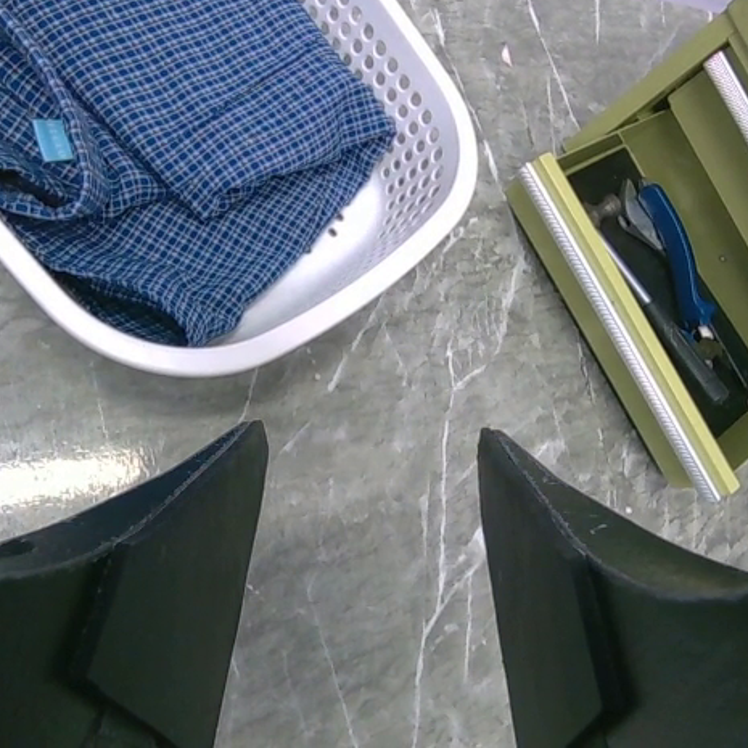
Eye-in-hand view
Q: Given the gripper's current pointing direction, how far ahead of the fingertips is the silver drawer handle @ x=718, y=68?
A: Approx. 29.9 cm.
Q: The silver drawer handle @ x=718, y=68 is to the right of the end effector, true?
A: yep
